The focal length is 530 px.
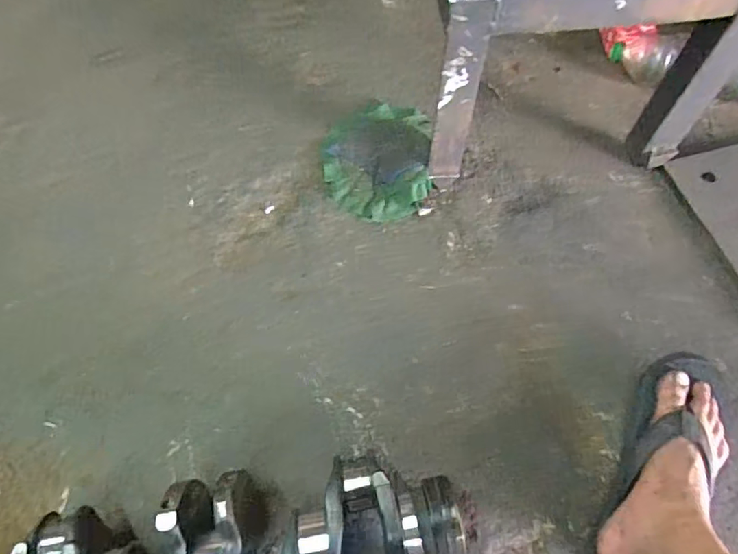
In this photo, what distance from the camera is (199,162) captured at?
86.5 cm

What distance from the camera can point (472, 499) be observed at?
0.62m

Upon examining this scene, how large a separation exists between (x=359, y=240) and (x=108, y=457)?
42.9 centimetres

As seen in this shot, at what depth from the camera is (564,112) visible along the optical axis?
35.60 inches

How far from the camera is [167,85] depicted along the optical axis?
1.01 m

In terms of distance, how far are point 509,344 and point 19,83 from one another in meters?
0.94

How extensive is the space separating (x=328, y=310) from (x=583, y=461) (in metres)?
0.37

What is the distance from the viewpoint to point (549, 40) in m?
0.96

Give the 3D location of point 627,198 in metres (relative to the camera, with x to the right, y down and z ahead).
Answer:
(0.394, -0.120, 0.809)

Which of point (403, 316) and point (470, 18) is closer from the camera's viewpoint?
point (470, 18)

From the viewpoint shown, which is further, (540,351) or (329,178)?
(329,178)

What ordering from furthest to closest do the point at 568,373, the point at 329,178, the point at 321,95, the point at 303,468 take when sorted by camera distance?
the point at 321,95, the point at 329,178, the point at 568,373, the point at 303,468

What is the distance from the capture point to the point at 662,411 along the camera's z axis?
61.0 centimetres

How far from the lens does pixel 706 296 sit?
0.74 m

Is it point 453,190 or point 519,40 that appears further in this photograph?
point 519,40

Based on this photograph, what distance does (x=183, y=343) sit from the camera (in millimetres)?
717

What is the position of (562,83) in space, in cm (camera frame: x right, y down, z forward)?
(33.8, -33.9, 92.9)

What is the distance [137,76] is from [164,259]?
1.451 ft

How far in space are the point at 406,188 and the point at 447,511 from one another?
1.486 ft

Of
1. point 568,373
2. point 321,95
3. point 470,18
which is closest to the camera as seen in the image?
point 470,18

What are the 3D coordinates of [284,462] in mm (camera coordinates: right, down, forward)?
(-102, 222, 637)

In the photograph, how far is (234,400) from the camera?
0.68m

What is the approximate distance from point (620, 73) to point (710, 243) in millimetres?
350
